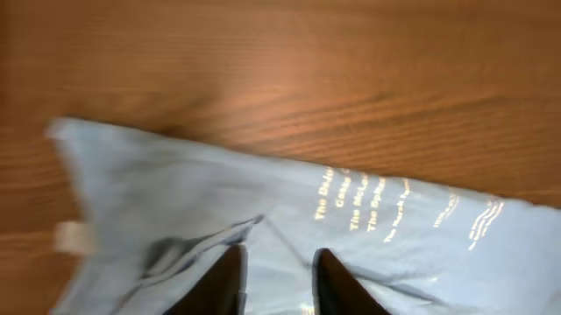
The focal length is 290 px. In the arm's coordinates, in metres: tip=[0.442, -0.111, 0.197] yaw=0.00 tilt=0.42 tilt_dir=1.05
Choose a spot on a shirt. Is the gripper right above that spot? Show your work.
Shirt: pixel (263, 192)
Spot straight below the gripper: (238, 175)
Offset right in the picture: about 0.025 m
Offset up in the picture: about -0.019 m
Picture right, in the arm's axes = (cos(yaw), sin(yaw)) = (cos(0.00), sin(0.00)) = (1.000, 0.000)
Picture up, in the arm's axes = (-sin(yaw), cos(yaw)) = (0.000, 1.000)
Move = offset right * picture right + offset up * picture up = 0.025 * (1.000, 0.000) + (-0.019) * (0.000, 1.000) = (0.025, -0.019) m
New position = tip + move = (0.442, -0.111) + (0.025, -0.019) = (0.467, -0.130) m
Distance to move = sqrt(0.025^2 + (-0.019)^2) = 0.031 m
Lined up (within 0.02 m)? 0.031 >= 0.02, so no
